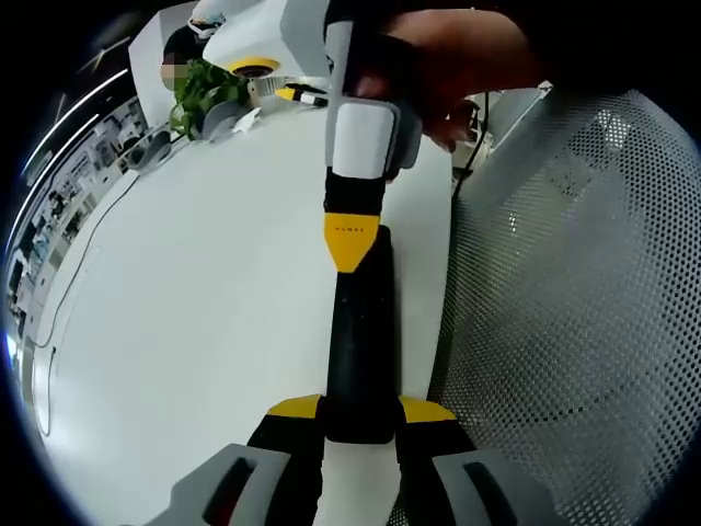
[request] For this image, determine the depth of the white table near 197,307. Measure in centimeters. Roughly is fine. Use a full sentence.
[reply] The white table near 197,307 is at a depth of 16 centimetres.
[request] How far away from the viewer does the long black remote near 356,329 sit in centimeters? Roughly is fine. Use a full sentence.
[reply] From where the picture was taken, the long black remote near 356,329 is about 13 centimetres away.
[request] Determine the distance from the spot at pixel 291,207 to the white table near 197,307. Measure in centimeters. Roughly is fine. Use a full sentence.
[reply] Measured point to point, the spot at pixel 291,207 and the white table near 197,307 are 13 centimetres apart.
[request] What depth would a depth sensor at the camera report for the spot at pixel 343,246 in centimeters? Roughly is fine. Use a full sentence.
[reply] In this image, the depth of the spot at pixel 343,246 is roughly 12 centimetres.
[request] Need depth of the spot at pixel 291,207 from the camera. Measure in centimeters. Roughly is fine. Use a full sentence.
[reply] From where the picture was taken, the spot at pixel 291,207 is about 22 centimetres away.
